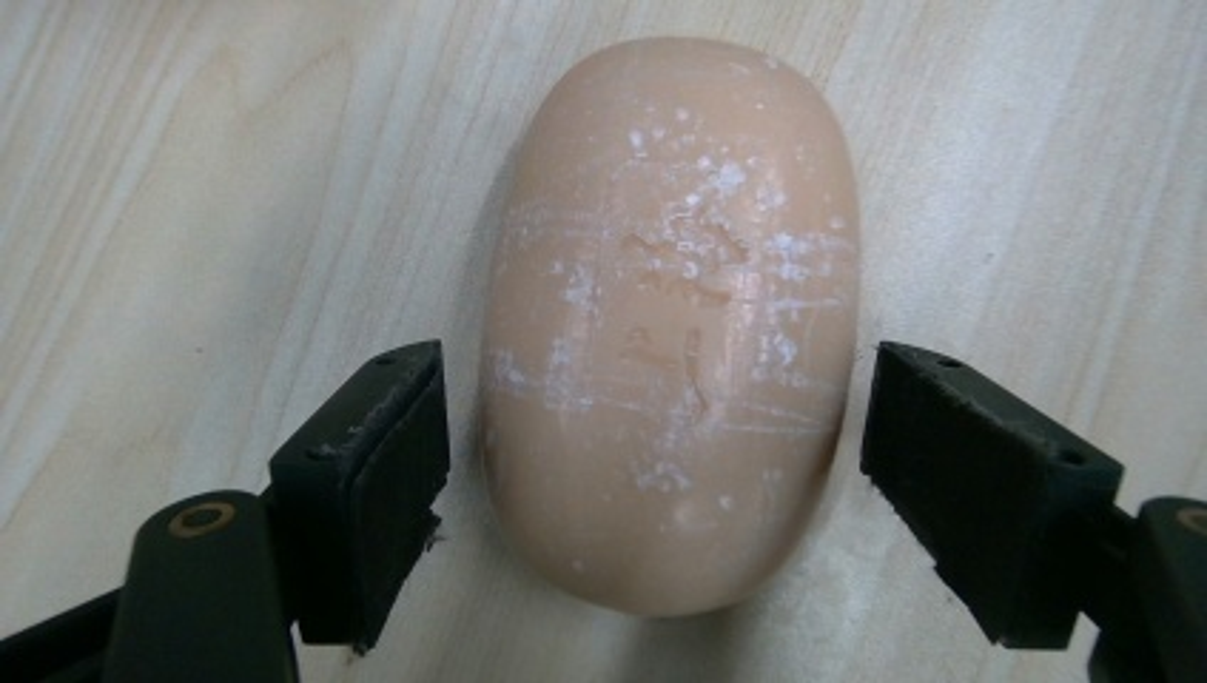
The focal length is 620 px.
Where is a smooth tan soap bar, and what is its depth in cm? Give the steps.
Position in the image: (676, 277)
Edge pixels: (641, 613), (700, 42)
Apparent size = √((700 - 641)² + (613 - 42)²) = 574 px
True size ≈ 8.4 cm
Depth = focal length × true size / apparent size = 620 × 8.4 / 574 = 9.1 cm
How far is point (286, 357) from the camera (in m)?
0.117
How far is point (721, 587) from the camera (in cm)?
9.0
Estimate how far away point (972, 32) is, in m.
0.116
